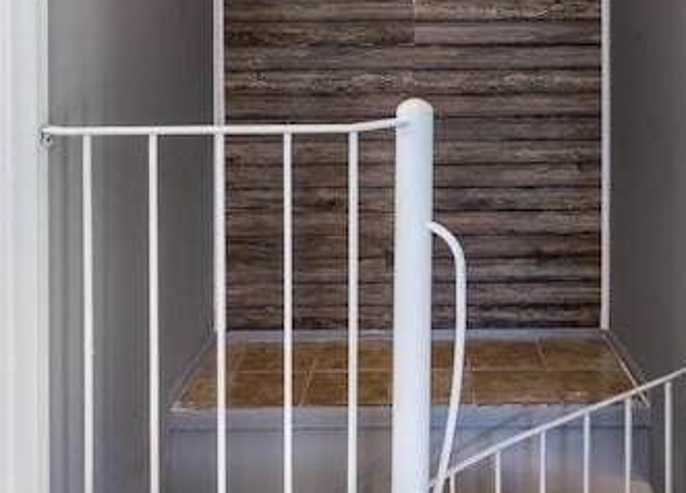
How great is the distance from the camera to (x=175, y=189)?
3514 mm

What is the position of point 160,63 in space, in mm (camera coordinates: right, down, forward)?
(-589, -596, 3250)

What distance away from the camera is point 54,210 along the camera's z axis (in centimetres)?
218

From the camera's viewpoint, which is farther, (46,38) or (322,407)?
(322,407)

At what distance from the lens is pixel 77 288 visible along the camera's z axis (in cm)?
238

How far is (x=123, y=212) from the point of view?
2778 mm

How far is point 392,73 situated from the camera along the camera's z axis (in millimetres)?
4194

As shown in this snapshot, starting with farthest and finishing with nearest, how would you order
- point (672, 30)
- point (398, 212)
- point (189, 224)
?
point (189, 224), point (672, 30), point (398, 212)

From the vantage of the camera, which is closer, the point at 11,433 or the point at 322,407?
the point at 11,433

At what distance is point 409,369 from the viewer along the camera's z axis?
6.59 feet

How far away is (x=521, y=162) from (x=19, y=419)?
266 cm

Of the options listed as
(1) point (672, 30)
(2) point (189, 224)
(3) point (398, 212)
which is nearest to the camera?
(3) point (398, 212)

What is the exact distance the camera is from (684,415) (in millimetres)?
2901

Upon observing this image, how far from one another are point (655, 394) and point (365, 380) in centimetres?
104

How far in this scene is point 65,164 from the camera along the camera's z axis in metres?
2.25

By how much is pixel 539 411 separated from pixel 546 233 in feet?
3.61

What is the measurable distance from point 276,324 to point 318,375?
2.00 feet

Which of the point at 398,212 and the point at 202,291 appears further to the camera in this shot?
the point at 202,291

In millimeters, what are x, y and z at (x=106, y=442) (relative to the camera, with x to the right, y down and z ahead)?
(-615, 512, 2664)

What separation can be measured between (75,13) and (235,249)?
6.77 feet

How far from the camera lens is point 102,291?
259 centimetres

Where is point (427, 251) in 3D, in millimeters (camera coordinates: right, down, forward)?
(171, 10, 1984)

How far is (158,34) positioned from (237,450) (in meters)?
1.42
